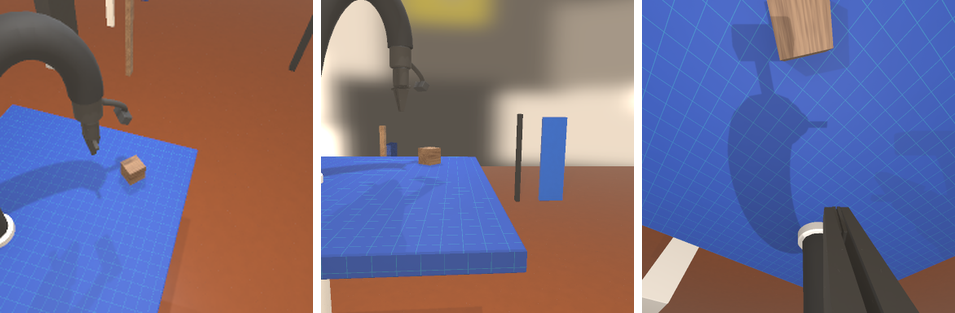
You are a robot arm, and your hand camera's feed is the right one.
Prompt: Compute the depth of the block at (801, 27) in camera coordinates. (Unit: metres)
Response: 0.143 metres

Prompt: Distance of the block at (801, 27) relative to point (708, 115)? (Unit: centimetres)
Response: 17.2 centimetres

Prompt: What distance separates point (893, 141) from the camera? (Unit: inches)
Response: 10.0 inches

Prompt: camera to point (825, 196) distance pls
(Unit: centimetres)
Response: 31.4 centimetres

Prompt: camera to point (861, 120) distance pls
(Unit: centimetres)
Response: 23.8 centimetres

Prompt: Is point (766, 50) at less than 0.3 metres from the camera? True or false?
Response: true

